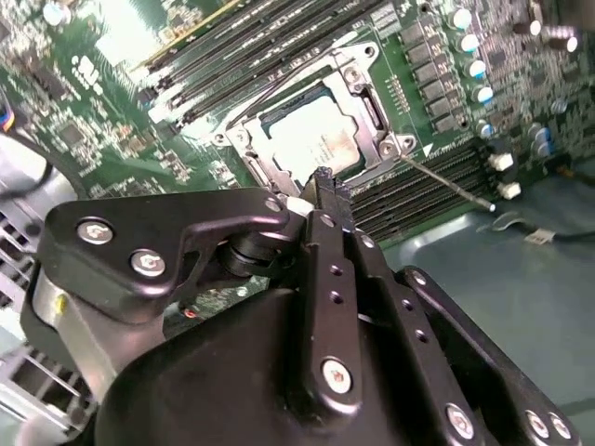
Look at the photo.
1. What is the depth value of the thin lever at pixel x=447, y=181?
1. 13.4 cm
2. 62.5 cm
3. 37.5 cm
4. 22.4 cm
4.
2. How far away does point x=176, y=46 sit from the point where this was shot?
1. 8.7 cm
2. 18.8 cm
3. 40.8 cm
2.
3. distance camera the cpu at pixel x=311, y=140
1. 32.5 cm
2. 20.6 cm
2.
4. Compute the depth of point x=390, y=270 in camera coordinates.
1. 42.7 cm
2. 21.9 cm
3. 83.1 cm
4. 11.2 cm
4.
